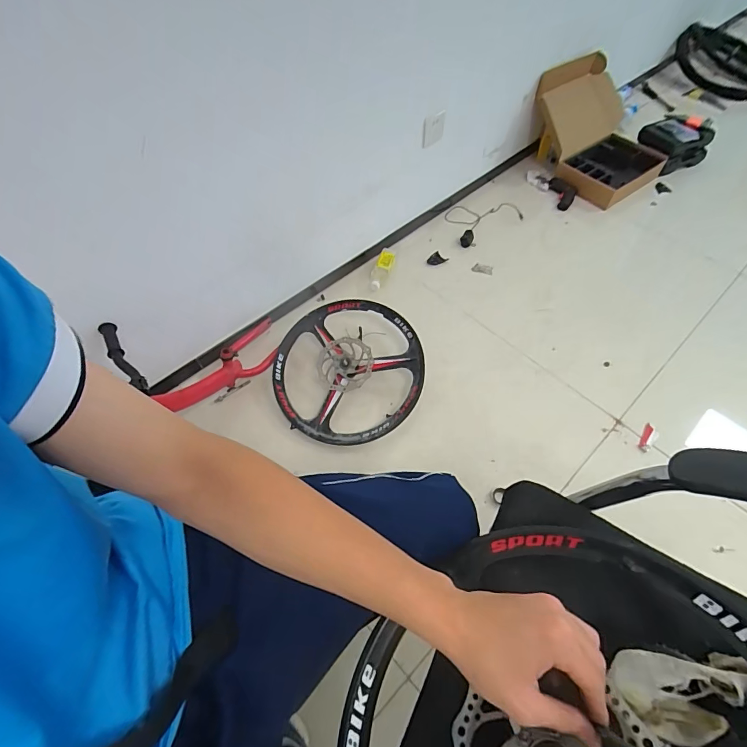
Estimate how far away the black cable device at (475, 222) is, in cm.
155.8
